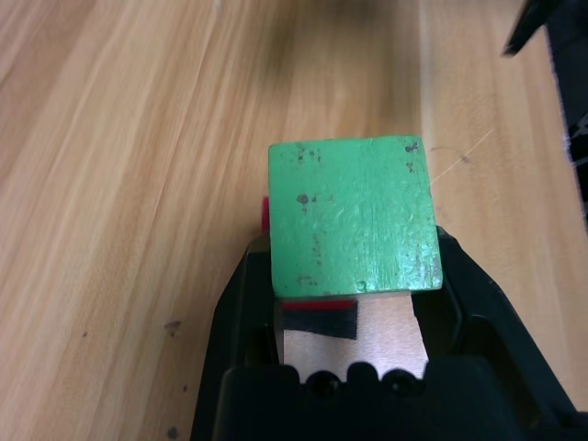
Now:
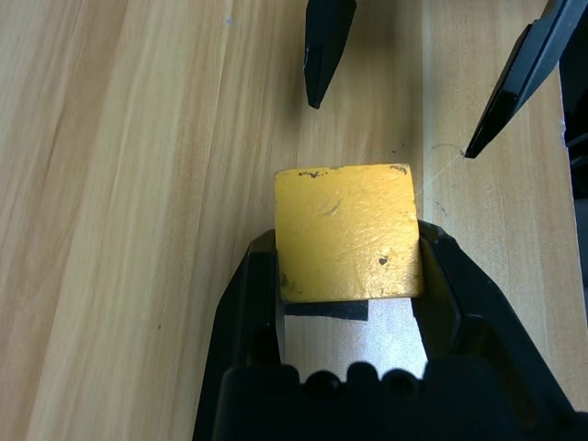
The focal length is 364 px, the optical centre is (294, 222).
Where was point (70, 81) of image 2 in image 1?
[25, 42]
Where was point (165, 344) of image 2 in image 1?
[90, 356]
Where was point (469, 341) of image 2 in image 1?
on the gripper
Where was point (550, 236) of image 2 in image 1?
[563, 253]
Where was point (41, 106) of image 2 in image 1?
out of view
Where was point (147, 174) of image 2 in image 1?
[101, 148]
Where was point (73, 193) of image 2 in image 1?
[2, 161]
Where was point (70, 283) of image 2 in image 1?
out of view
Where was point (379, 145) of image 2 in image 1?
hidden
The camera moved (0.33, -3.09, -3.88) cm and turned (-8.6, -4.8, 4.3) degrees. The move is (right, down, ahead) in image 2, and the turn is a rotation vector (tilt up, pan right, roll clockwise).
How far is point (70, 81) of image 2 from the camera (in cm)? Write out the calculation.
Same point in image 1: (25, 42)
Lens distortion: small
Without the rotation = (25, 42) rotated by (8.6, 4.8, -4.3) degrees = (35, 3)
Disparity in y = 3 - 81 = -78 px
Pixels from centre = 3 - 222 = -219 px
Depth = (focal length × move down - pixels from centre × move ahead) / disparity = (364 × (-3.09) - (-219) × (-3.88)) / (-78) = (-1124.76 - 849.72) / (-78) = -1974.48 / (-78) = 25.3 cm
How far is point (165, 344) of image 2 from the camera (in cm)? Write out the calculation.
Same point in image 1: (90, 356)
Lens distortion: small
Without the rotation = (90, 356) rotated by (8.6, 4.8, -4.3) degrees = (144, 305)
Disparity in y = 305 - 344 = -39 px
Pixels from centre = 305 - 222 = 83 px
Depth = (focal length × move down - pixels from centre × move ahead) / disparity = (364 × (-3.09) - 83 × (-3.88)) / (-39) = (-1124.76 - (-322.04)) / (-39) = -802.72 / (-39) = 20.6 cm
